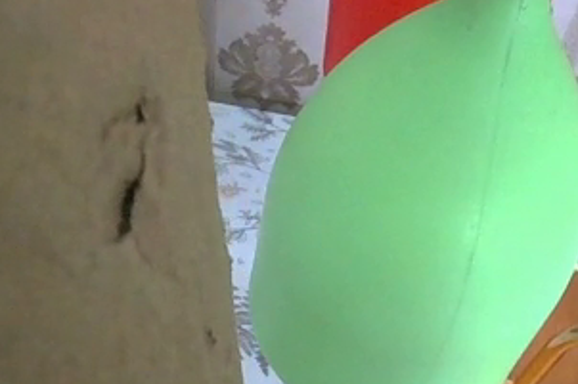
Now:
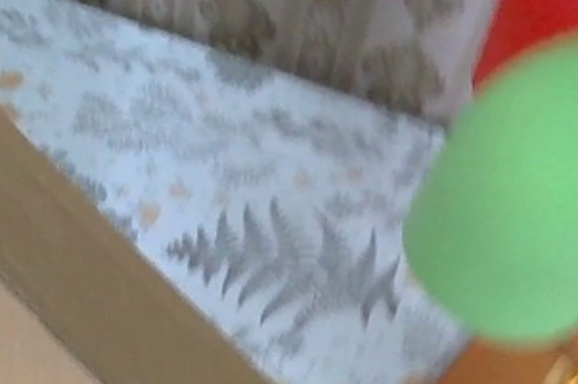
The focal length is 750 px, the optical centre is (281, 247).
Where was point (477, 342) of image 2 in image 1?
hidden
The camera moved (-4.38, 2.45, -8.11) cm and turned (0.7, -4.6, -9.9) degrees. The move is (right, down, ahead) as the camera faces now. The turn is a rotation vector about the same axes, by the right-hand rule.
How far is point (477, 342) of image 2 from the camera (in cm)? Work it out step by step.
In image 1: hidden, so can't triangulate
Estimated depth ~ 45.9 cm
